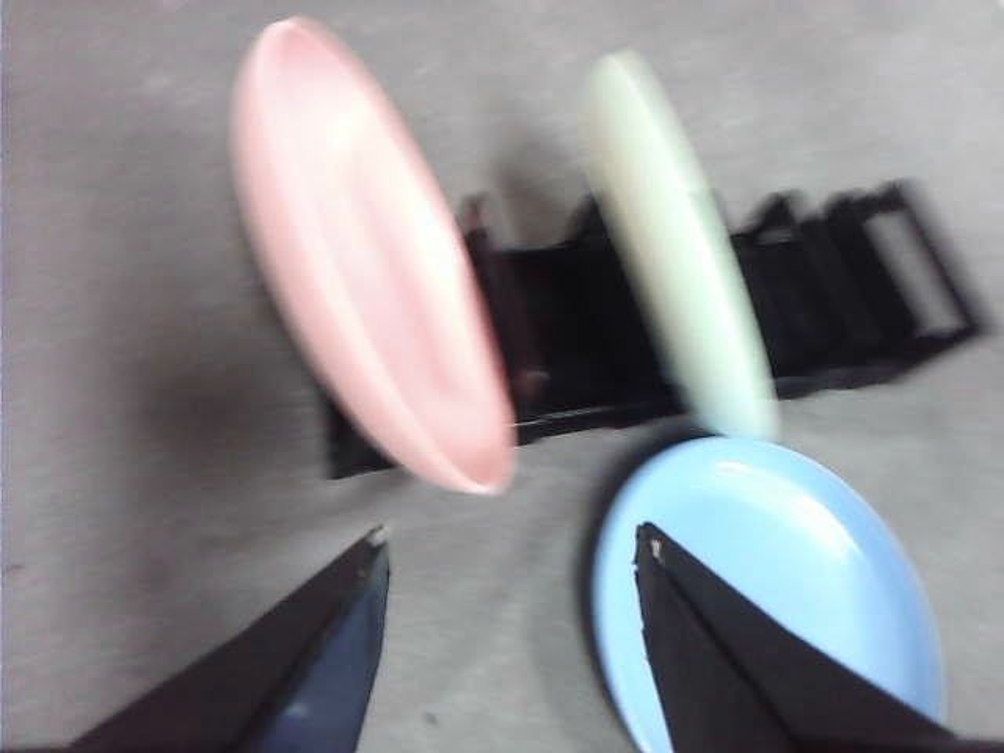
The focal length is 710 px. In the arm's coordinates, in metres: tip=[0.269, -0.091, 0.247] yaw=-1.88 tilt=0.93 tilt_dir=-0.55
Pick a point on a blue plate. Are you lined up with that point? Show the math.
Blue plate: pixel (769, 582)
Where the gripper would land if lowered vertically: (358, 699)
Gap right in the picture ≈ 0.222 m
Gap up in the picture ≈ 0.067 m
Picture right, in the arm's axes = (cos(yaw), sin(yaw)) = (cos(-1.88), sin(-1.88)) = (-0.304, -0.953)
Picture up, in the arm's axes = (-sin(yaw), cos(yaw)) = (0.953, -0.304)
Move = gap right * picture right + gap up * picture up = 0.222 * (-0.304, -0.953) + 0.067 * (0.953, -0.304) = (-0.004, -0.232) m
Goal = tip + move = (0.269, -0.091) + (-0.004, -0.232) = (0.265, -0.323) m
Length of the move = sqrt((-0.004)^2 + (-0.232)^2) = 0.232 m
Lined up (within 0.02 m)? 0.232 >= 0.02, so no
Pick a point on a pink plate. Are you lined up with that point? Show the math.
Pink plate: pixel (369, 253)
Where the gripper would land if lowered vertically: (358, 699)
Gap right in the picture ≈ -0.025 m
Gap up in the picture ≈ 0.157 m
Picture right, in the arm's axes = (cos(yaw), sin(yaw)) = (cos(-1.88), sin(-1.88)) = (-0.304, -0.953)
Picture up, in the arm's axes = (-sin(yaw), cos(yaw)) = (0.953, -0.304)
Move = gap right * picture right + gap up * picture up = -0.025 * (-0.304, -0.953) + 0.157 * (0.953, -0.304) = (0.157, -0.024) m
Goal = tip + move = (0.269, -0.091) + (0.157, -0.024) = (0.426, -0.115) m
Length of the move = sqrt(0.157^2 + (-0.024)^2) = 0.159 m
Lined up (within 0.02 m)? 0.159 >= 0.02, so no
